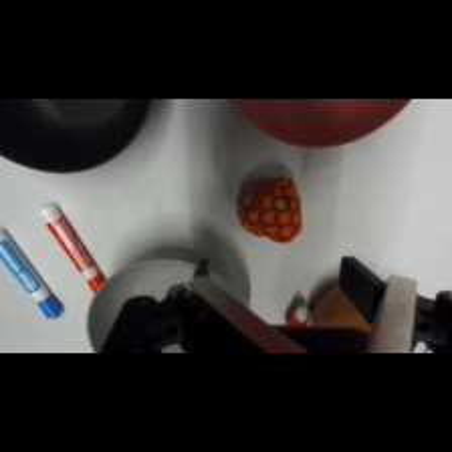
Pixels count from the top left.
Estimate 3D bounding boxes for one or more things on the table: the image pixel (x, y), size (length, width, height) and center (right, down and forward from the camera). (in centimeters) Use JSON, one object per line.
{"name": "orange patterned beanbag", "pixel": [271, 208], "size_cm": [5.5, 5.5, 5.9], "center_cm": [4.1, -1.9, 24.6]}

